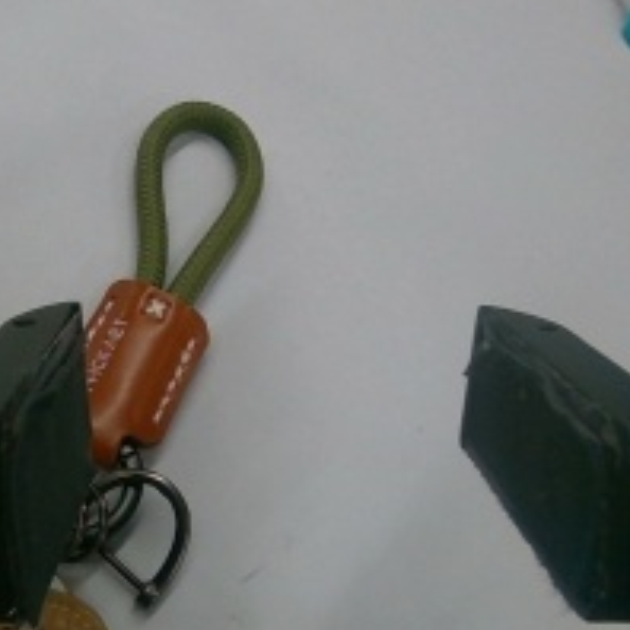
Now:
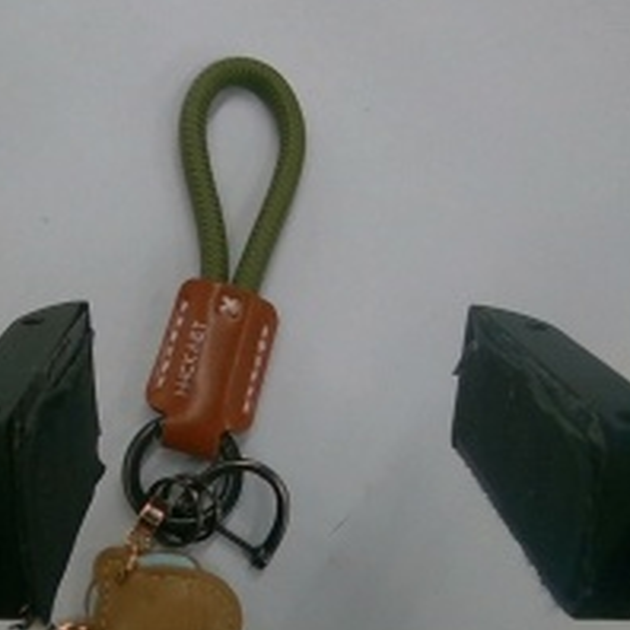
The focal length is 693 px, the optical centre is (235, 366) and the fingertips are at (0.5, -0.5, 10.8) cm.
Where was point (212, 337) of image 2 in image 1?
[133, 337]
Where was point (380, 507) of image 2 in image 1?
[299, 559]
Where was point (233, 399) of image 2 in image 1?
[145, 405]
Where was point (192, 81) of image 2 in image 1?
[153, 118]
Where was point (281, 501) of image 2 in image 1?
[181, 525]
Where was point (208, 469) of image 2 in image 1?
[102, 479]
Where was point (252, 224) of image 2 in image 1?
[197, 243]
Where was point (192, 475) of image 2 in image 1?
[88, 485]
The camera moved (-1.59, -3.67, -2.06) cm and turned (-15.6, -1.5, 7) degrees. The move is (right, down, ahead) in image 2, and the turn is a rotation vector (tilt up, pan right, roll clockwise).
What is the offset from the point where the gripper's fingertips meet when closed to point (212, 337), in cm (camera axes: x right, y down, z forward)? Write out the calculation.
In image 1: (133, 337)
Lens distortion: small
Without the rotation = (133, 337) rotated by (15.6, 1.5, -7) degrees = (132, 154)
Disparity in y = 154 − 337 = -183 px
Pixels from centre = 154 − 366 = -212 px
Depth = (focal length × move down − pixels from centre × move ahead) ÷ disparity = (693 × (-3.67) − (-212) × (-2.06)) ÷ (-183) = (-2543.31 − 436.72) ÷ (-183) = -2980.03 ÷ (-183) = 16.3 cm
Right of the camera = (x − centre x) × depth ÷ focal length = (212 − 235) × 16.3 ÷ 693 = -0.5 cm
Down from the camera = (y − centre y) × depth ÷ focal length = (337 − 366) × 16.3 ÷ 693 = -0.7 cm
From the fingertips = (right, down, depth) − fingertips = (-0.5, -0.7, 16.3) − (0.5, -0.5, 10.8) = (-1.0, -0.2, 5.5) cm
Between the fingers? no
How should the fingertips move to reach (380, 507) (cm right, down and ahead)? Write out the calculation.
In image 1: (299, 559)
Lens distortion: small
Without the rotation = (299, 559) rotated by (15.6, 1.5, -7) degrees = (326, 356)
Disparity in y = 356 − 507 = -151 px
Pixels from centre = 356 − 366 = -10 px
Depth = (focal length × move down − pixels from centre × move ahead) ÷ disparity = (693 × (-3.67) − (-10) × (-2.06)) ÷ (-151) = (-2543.31 − 20.6) ÷ (-151) = -2563.91 ÷ (-151) = 17.0 cm
Right of the camera = (x − centre x) × depth ÷ focal length = (380 − 235) × 17.0 ÷ 693 = 3.6 cm
Down from the camera = (y − centre y) × depth ÷ focal length = (507 − 366) × 17.0 ÷ 693 = 3.5 cm
From the fingertips = (right, down, depth) − fingertips = (3.6, 3.5, 17.0) − (0.5, -0.5, 10.8) = (3.1, 4.0, 6.2) cm
Between the fingers? no
